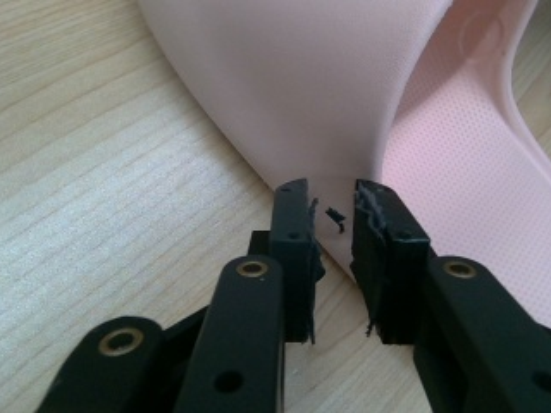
Input: 7 in — is the spot at pixel column 422, row 302 closer than that to the camera?
(1) Yes
(2) No
Output: 1
Input: how far away is the spot at pixel column 173, row 57 from the camera in this shot
(1) 9.8 in
(2) 4.7 in
Output: 2
Input: Between the spot at pixel column 508, row 338 and the spot at pixel column 360, row 54, which is further from where the shot was taken?
(1) the spot at pixel column 360, row 54
(2) the spot at pixel column 508, row 338
Output: 1
